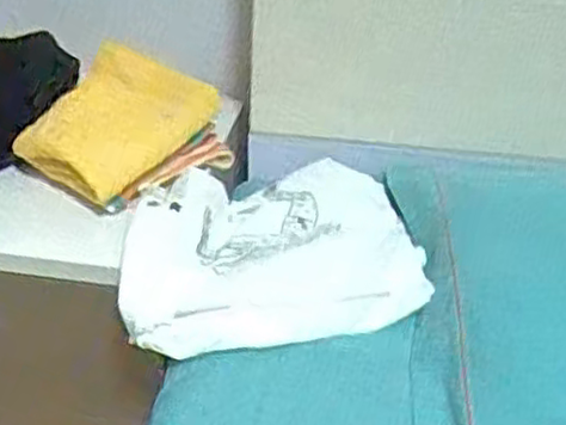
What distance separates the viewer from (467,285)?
0.83 meters

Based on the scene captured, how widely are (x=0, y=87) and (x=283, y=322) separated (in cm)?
65.6

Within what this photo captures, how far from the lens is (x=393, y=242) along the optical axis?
0.90 m

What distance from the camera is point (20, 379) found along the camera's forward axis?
97.3 centimetres

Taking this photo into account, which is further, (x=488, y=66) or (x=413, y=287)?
(x=488, y=66)

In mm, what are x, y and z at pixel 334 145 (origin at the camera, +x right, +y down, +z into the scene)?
(65, -84, 1038)

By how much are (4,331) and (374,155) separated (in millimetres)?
475

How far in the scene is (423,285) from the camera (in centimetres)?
83.5

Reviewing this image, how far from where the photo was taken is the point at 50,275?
0.86 metres

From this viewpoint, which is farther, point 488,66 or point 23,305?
point 488,66

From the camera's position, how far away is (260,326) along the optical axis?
0.79m

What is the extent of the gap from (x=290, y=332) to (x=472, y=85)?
0.66 meters

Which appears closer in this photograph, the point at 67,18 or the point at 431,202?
the point at 431,202

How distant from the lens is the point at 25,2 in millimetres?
1090

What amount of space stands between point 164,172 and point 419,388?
1.226 feet

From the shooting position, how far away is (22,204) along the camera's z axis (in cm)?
96.1

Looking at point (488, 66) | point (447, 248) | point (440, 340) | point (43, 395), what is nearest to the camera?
point (440, 340)

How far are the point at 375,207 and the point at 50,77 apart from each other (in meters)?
0.49

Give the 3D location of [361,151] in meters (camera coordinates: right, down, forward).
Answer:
(0.097, -0.076, 1.022)

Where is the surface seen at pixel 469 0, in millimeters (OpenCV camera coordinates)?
(234, -265, 1038)

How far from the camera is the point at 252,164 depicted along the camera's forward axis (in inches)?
42.04

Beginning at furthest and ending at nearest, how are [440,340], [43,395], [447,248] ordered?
[43,395] → [447,248] → [440,340]

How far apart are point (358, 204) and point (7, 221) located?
39.4 centimetres
